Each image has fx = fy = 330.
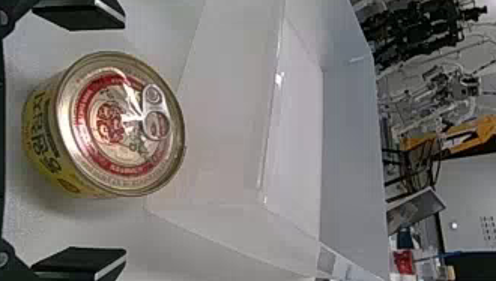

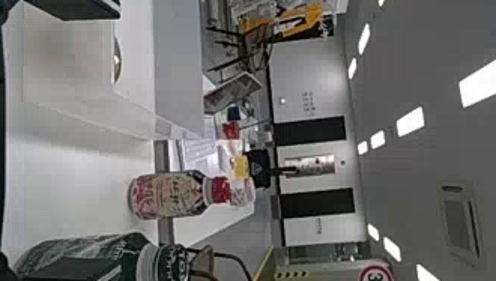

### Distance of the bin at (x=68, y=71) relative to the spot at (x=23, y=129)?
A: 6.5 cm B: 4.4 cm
A

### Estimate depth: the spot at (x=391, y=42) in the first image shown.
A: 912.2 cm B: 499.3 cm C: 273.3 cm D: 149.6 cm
C

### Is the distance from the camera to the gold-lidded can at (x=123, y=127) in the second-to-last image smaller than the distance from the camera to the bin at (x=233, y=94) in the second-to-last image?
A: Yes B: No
A

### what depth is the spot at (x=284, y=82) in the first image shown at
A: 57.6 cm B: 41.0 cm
B

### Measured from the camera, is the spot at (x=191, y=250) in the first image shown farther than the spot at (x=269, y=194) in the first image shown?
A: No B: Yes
A

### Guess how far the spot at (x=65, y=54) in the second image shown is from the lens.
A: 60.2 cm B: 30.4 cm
B

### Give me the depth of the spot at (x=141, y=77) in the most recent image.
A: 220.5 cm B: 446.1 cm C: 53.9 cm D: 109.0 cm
C

